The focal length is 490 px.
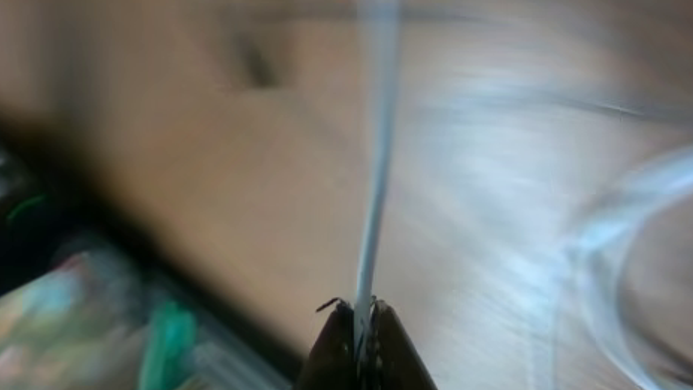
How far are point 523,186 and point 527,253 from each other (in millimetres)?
25

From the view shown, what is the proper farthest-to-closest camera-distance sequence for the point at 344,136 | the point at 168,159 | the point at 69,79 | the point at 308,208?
the point at 69,79, the point at 168,159, the point at 308,208, the point at 344,136

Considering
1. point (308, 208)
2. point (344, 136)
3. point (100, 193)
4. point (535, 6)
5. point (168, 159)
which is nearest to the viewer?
point (535, 6)

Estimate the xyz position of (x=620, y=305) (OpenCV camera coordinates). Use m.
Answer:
(0.090, 0.036, 0.159)

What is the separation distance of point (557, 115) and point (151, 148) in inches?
8.98

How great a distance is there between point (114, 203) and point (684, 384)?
333 millimetres

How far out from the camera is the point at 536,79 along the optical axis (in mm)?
146

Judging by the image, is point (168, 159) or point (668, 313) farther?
point (168, 159)

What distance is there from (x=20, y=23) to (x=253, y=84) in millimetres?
217

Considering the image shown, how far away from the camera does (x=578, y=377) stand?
17.8 cm

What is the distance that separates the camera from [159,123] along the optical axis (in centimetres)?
27.1

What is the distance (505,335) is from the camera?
190mm

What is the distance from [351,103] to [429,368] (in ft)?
0.406

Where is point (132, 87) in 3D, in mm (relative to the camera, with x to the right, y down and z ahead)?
(-122, -61, 274)

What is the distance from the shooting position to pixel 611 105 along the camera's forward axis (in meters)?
0.137

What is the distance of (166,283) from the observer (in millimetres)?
299

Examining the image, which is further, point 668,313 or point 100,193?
point 100,193

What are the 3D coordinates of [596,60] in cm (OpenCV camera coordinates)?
(7.1, -3.8, 13.5)

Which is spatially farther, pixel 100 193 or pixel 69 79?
pixel 100 193

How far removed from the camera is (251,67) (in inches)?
8.42

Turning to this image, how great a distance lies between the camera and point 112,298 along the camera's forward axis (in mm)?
319

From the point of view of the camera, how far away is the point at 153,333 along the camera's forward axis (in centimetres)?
31.0

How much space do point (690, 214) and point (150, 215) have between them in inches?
11.46
